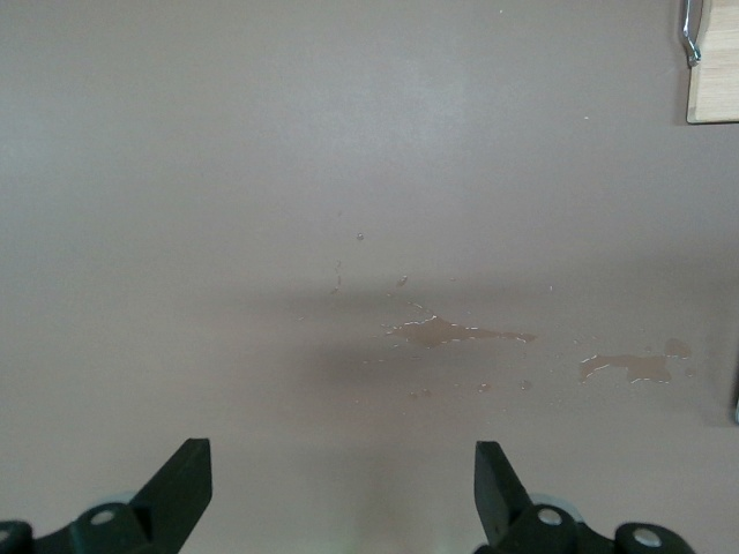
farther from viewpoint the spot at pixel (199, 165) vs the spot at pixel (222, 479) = the spot at pixel (222, 479)
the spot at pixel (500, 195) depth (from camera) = 53 cm
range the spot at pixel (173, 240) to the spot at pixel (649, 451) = 68 cm
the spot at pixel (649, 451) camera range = 59 cm
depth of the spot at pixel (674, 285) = 55 cm
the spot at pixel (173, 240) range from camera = 56 cm
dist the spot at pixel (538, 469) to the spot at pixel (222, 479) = 44 cm
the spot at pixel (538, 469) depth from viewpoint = 60 cm
